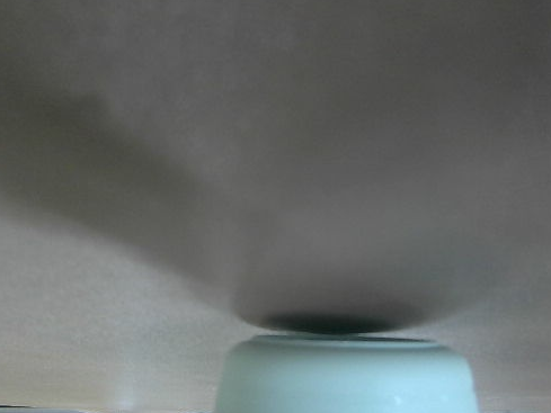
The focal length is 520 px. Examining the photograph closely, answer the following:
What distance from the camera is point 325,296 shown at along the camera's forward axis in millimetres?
102

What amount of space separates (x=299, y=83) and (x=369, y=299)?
7.1 cm

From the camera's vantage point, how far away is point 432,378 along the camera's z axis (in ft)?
0.292

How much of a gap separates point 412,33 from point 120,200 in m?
0.040

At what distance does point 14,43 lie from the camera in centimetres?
3.7

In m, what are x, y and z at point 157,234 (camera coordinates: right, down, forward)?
(-0.016, 0.004, 0.072)

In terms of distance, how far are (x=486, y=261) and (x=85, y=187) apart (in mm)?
58

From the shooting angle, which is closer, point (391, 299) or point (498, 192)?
point (498, 192)

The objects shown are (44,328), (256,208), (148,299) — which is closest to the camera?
(256,208)

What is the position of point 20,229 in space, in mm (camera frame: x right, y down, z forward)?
(-34, 3, 71)

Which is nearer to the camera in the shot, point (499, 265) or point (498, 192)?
point (498, 192)

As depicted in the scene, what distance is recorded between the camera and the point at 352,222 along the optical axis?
0.066 metres

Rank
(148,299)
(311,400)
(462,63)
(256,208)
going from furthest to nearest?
(148,299) > (311,400) > (256,208) > (462,63)

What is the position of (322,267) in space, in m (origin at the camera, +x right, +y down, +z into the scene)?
(0.008, 0.010, 0.084)

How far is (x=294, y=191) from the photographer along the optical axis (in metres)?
0.058

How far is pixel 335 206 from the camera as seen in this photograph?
2.42 inches

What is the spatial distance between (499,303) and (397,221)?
0.053m

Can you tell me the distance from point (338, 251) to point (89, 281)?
4.7cm

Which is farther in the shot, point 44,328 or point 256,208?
point 44,328

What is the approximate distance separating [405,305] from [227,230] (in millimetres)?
54

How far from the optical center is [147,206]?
0.207 feet

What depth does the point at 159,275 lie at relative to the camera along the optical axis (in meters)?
0.090

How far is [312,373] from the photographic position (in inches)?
3.44
